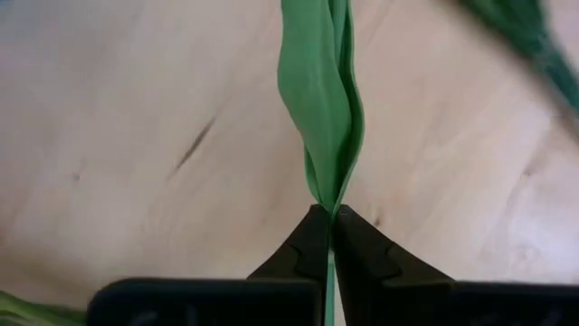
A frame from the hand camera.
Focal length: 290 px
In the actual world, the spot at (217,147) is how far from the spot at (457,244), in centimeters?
Around 12.1 cm, point to point.
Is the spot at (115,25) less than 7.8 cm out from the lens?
No
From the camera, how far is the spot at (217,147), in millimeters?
Somewhere near 131 mm.
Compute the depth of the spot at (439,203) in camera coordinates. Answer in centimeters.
It's roughly 13.7 cm from the lens.
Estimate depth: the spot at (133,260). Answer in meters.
Depth: 0.128 m.
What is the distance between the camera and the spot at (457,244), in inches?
Close to 5.4 in.
